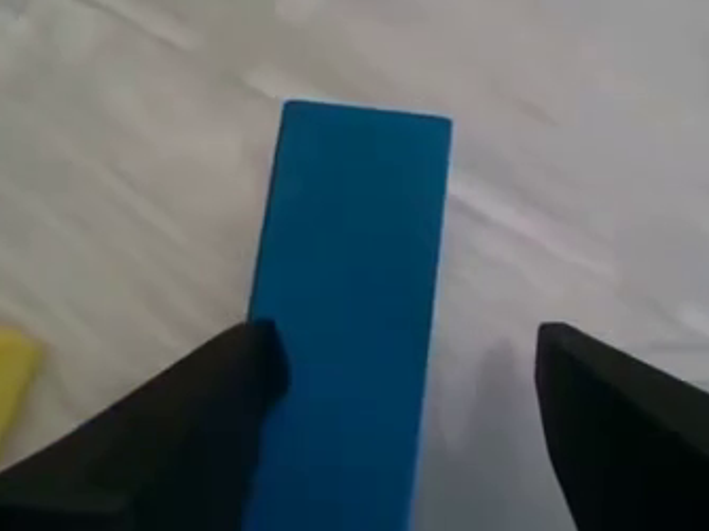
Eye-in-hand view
What's the range from the camera to the point at <301, 77>? No need to be exact. Close to 5 inches.
What is the depth value of the point at <291, 187>? No need to be exact. About 4 inches.
Any idea how far the point at <291, 187> is from the point at <180, 400>? No need to be exact. Just about 2 inches.
What's the camera depth reading for the point at <221, 75>? No need to be exact. Around 5 inches.
Which is the closer of the two, the point at <180, 400> or the point at <532, 400>? That would be the point at <180, 400>.
Please tell me the depth of the point at <449, 417> as seen from the camera. No need to be exact. The point at <449, 417> sits about 5 inches away.
How far from the point at <221, 75> is the point at <449, 417>? No need to be exact. Straight line: 3 inches.
